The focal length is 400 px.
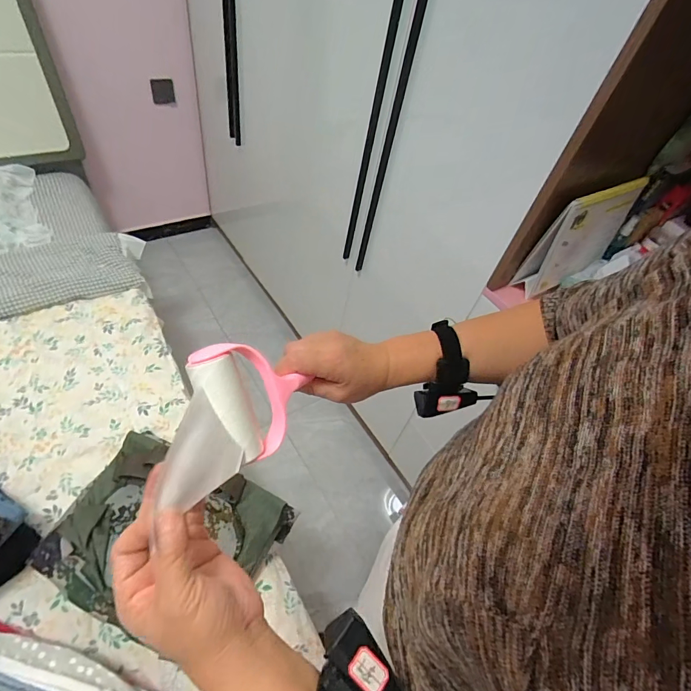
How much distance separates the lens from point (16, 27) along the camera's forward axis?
3.940 feet

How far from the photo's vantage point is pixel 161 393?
962 mm

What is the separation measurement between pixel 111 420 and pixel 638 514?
0.98 meters

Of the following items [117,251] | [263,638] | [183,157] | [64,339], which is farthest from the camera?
[183,157]

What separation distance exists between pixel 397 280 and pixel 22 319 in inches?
47.83

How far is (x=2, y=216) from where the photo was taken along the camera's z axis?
118.6 centimetres

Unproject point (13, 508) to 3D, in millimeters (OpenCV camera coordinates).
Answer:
(-556, 273, 664)

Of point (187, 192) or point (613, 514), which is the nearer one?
point (613, 514)

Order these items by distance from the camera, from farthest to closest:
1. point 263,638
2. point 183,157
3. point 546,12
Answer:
1. point 183,157
2. point 546,12
3. point 263,638

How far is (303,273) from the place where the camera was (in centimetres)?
188.9

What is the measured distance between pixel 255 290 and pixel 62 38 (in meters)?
1.12

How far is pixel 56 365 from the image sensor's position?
0.96 metres

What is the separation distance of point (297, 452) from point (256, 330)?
25.01 inches

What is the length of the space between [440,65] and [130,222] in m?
1.77

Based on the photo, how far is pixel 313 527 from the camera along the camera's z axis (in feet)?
4.31

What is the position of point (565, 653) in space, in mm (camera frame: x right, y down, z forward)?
(90, 125, 162)

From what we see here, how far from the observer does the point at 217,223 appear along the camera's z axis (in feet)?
7.20

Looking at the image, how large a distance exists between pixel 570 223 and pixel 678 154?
0.32 m

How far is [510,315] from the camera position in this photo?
17.60 inches

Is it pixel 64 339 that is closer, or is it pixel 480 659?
pixel 480 659

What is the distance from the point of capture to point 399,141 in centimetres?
105.0

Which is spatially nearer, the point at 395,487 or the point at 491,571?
the point at 491,571

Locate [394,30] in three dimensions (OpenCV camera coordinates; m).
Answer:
(0.096, -0.618, 0.779)
